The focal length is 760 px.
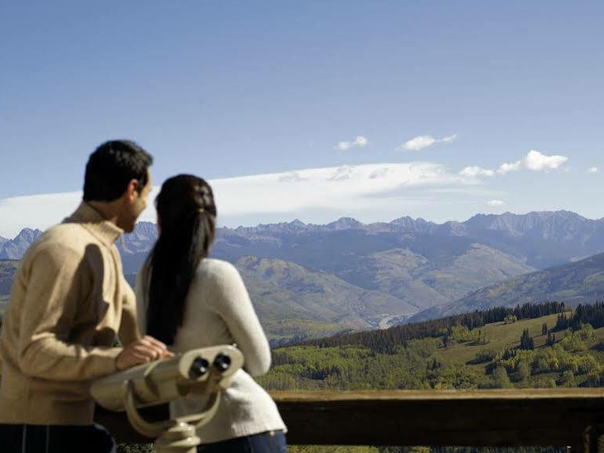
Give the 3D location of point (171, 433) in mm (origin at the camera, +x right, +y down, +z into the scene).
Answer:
(-410, 650, 2370)

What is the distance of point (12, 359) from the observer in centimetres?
266

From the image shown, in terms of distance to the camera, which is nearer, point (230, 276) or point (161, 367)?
point (161, 367)

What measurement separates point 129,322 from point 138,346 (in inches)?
22.1

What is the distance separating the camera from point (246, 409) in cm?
274

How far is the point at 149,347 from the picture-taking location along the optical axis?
2.45 metres

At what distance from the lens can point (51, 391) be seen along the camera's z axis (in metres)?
2.61

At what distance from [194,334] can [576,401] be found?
1.57m

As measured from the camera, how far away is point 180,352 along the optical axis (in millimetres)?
2782

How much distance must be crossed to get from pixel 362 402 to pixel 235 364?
99cm

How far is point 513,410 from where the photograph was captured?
3.09 m

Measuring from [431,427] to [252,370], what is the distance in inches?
33.9

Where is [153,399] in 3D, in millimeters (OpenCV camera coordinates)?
(-447, 521, 2282)

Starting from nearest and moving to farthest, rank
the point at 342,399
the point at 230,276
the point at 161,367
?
the point at 161,367, the point at 230,276, the point at 342,399

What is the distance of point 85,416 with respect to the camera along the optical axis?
8.79 feet

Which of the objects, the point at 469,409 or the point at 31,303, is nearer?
the point at 31,303

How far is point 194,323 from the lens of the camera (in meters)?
2.77

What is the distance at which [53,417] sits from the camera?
261 cm

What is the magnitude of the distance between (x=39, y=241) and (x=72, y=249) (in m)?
0.14

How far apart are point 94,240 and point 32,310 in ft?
1.11

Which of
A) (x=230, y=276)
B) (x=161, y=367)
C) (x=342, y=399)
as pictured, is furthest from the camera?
(x=342, y=399)

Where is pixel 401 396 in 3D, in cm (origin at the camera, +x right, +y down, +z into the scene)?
(41, 70, 312)

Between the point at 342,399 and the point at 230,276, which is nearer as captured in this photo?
the point at 230,276
